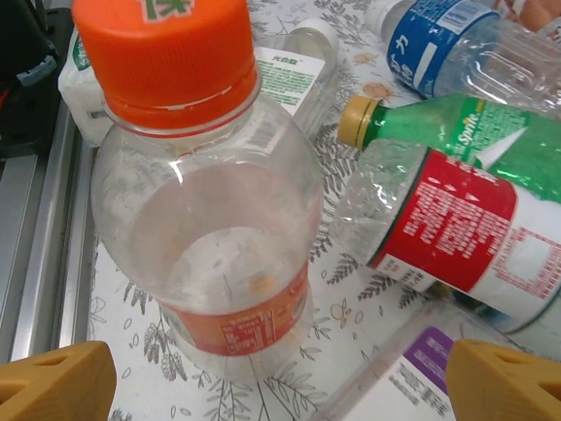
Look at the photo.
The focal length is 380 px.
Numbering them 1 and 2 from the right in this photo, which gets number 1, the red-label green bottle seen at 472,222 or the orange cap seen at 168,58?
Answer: the red-label green bottle
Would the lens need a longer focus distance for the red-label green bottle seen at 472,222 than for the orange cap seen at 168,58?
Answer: yes
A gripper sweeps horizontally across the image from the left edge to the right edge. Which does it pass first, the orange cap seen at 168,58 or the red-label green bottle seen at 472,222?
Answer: the orange cap
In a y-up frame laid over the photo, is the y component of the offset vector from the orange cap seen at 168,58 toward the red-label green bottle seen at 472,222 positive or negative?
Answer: negative
